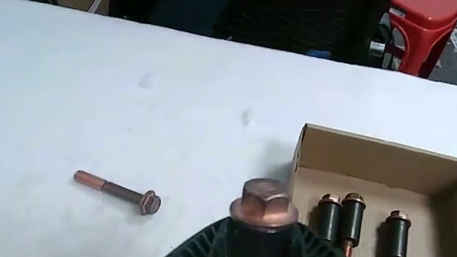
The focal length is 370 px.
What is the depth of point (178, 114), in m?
0.346
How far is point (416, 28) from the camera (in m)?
1.018
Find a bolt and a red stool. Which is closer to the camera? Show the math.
Bolt: pixel (148, 201), depth ≈ 27.2 cm
Red stool: pixel (425, 11), depth ≈ 102.4 cm
Depths: 27.2 < 102.4
Answer: bolt
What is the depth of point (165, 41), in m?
0.409
